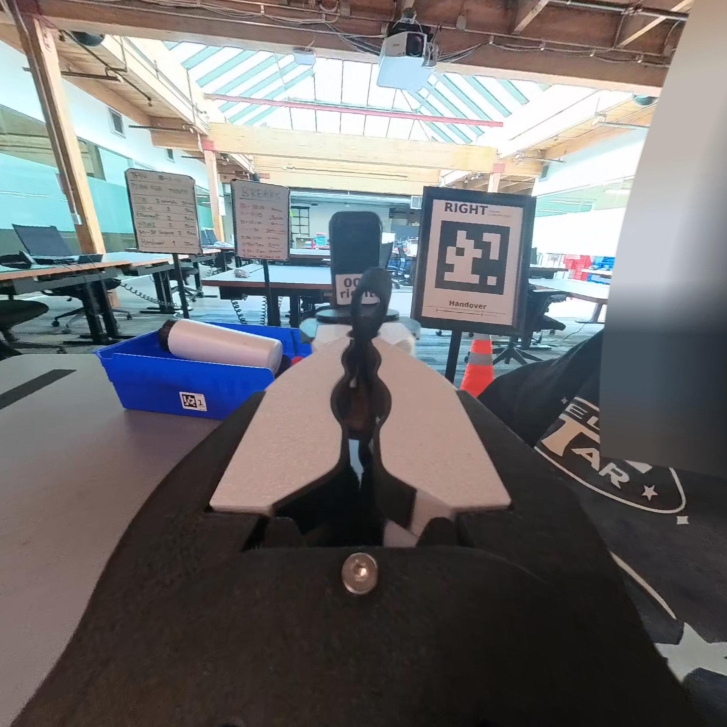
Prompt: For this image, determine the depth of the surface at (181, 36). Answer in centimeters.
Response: 316.5

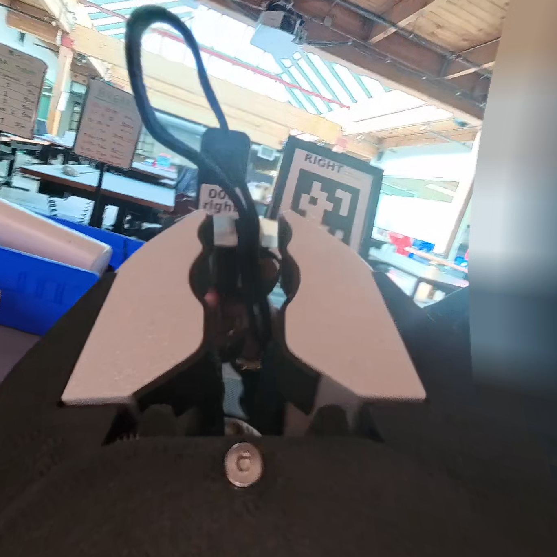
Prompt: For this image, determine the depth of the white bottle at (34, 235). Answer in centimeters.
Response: 44.2

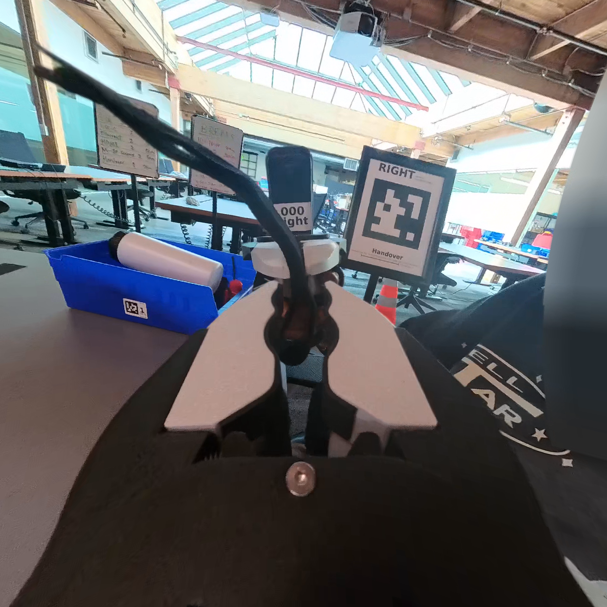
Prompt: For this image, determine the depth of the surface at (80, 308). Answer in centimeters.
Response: 44.6

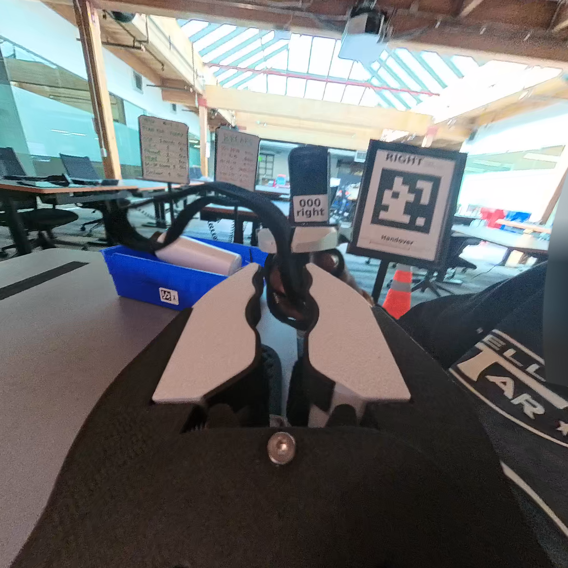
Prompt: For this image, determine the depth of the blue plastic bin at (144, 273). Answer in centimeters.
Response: 45.3

